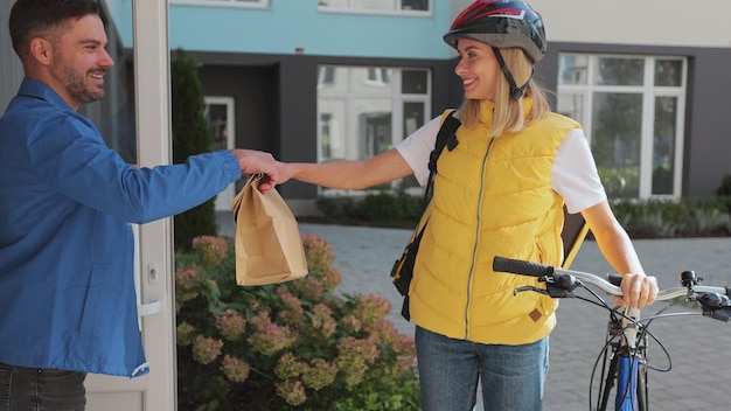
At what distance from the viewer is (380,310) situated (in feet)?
12.5

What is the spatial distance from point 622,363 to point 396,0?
51.8 feet

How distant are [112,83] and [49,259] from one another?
1277 mm

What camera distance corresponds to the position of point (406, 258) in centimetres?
249

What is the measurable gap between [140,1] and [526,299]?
1685mm

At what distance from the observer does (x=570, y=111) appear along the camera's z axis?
55.2 feet

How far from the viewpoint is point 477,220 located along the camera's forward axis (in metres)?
2.25

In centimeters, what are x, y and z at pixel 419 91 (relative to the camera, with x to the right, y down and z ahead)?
(133, -279, 1744)

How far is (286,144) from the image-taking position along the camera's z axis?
651 inches

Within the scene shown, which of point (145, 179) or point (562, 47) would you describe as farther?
point (562, 47)

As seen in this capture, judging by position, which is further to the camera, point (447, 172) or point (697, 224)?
point (697, 224)

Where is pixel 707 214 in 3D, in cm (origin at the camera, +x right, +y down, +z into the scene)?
(688, 18, 1432)

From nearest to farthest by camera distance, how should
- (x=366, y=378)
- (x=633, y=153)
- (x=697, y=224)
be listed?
(x=366, y=378)
(x=697, y=224)
(x=633, y=153)

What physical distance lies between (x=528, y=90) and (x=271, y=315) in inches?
82.6

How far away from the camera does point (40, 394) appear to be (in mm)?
1868

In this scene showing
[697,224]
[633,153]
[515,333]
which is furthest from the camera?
[633,153]

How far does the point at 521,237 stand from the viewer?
7.25 ft

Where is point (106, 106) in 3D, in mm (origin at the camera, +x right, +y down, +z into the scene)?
(-1120, -427, 3078)

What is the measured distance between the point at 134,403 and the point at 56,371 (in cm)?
79

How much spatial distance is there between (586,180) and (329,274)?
2.12 metres

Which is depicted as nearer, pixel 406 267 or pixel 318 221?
pixel 406 267

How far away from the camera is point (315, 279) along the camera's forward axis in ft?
13.1

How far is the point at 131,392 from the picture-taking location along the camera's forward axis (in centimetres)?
260
